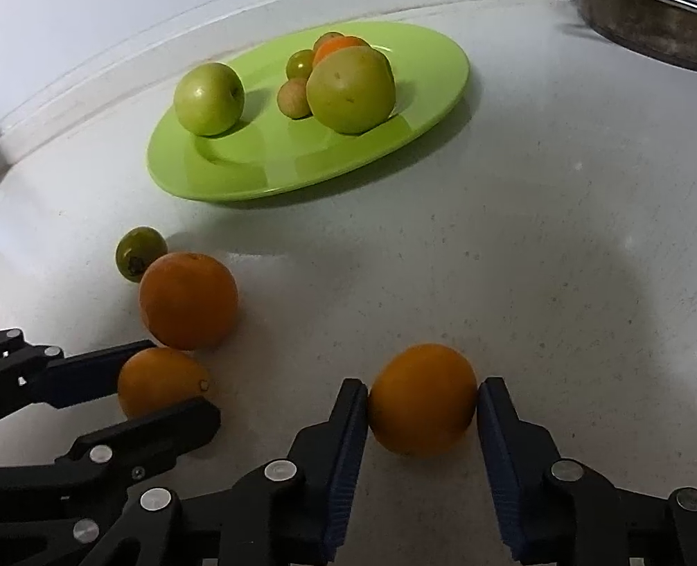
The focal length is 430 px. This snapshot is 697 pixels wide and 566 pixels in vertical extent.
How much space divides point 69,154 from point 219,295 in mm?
354

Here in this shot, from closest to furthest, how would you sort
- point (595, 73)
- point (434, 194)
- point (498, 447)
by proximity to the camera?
point (498, 447) → point (434, 194) → point (595, 73)

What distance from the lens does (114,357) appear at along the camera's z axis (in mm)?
150

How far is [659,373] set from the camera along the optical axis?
120mm

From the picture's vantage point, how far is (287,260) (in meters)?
0.193

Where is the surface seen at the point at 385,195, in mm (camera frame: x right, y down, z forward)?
(17, -42, 204)

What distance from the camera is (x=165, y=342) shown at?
0.519ft

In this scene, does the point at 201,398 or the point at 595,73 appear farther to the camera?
the point at 595,73

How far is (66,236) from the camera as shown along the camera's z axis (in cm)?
26.6

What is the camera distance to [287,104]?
0.252m

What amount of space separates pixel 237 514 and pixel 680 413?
0.457 feet

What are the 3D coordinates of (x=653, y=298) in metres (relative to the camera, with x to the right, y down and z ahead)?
(0.119, 0.007, 0.136)

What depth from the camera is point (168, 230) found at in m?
0.232

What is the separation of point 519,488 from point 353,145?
18.3cm

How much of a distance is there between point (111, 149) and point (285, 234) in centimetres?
24.8

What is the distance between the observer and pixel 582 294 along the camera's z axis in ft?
0.481

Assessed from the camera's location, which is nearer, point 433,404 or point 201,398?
point 433,404

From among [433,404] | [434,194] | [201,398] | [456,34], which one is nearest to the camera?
[433,404]

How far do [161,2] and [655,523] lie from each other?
0.523 meters

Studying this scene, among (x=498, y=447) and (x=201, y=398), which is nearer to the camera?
(x=498, y=447)

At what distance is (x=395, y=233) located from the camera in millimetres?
188

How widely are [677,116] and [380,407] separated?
0.258 meters

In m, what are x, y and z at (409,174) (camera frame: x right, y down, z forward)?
(0.030, -0.055, 0.210)
